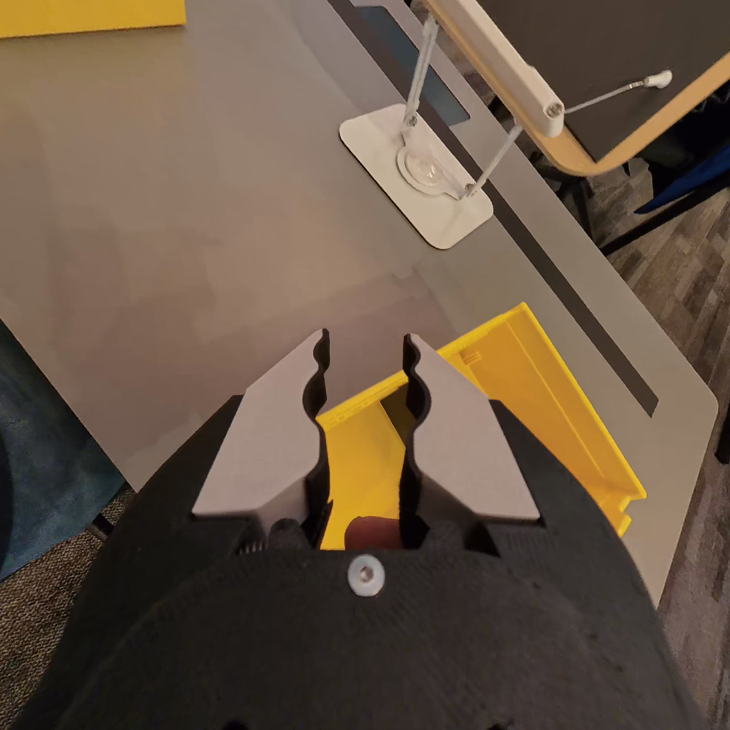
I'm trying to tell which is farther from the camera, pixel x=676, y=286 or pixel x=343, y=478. Pixel x=676, y=286
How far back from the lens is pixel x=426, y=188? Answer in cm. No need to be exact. 44 centimetres
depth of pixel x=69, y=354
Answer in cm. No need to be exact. 25 centimetres
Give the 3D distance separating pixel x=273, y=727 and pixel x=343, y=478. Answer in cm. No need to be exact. 26 centimetres
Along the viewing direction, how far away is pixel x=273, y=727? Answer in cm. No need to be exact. 4 centimetres
